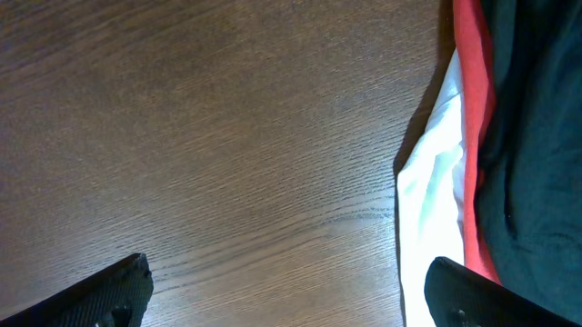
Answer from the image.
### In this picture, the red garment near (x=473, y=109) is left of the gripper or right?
For the red garment near (x=473, y=109), it's right.

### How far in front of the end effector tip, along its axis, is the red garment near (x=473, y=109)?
11.2 cm from the fingertips.

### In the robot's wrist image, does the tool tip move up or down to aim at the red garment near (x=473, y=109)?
Go up to aim at the red garment near (x=473, y=109).

